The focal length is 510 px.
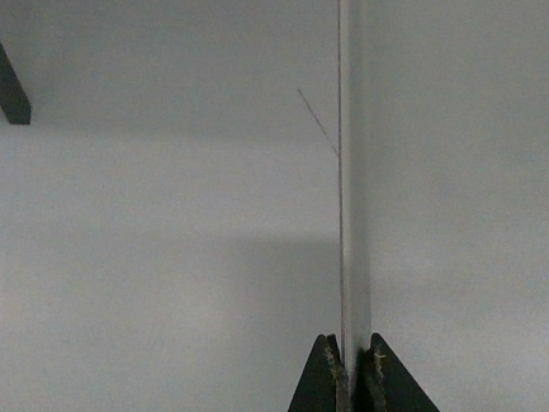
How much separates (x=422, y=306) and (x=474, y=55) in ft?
0.214

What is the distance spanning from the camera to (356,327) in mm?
86

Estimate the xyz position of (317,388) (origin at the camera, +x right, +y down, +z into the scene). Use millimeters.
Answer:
(7, 29, 79)

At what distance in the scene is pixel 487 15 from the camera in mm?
134

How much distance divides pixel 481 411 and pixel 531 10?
0.103 m

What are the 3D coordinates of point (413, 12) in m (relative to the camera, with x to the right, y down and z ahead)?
(0.036, -0.049, 0.132)

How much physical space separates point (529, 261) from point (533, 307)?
0.41 inches

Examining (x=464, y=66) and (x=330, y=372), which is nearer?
(x=330, y=372)

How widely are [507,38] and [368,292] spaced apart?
76mm

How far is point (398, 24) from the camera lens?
0.428ft

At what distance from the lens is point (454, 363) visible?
0.104m

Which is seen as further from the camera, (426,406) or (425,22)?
(425,22)

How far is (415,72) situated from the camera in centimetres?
12.6

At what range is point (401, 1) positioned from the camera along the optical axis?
133 mm

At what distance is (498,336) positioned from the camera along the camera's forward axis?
0.106 m

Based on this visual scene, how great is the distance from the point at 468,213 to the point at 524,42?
0.051 meters

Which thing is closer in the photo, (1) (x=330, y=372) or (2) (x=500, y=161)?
(1) (x=330, y=372)

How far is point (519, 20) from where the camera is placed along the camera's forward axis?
13.4 cm

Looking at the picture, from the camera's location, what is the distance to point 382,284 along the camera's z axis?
0.376ft

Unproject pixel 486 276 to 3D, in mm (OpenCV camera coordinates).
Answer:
(47, 16, 112)
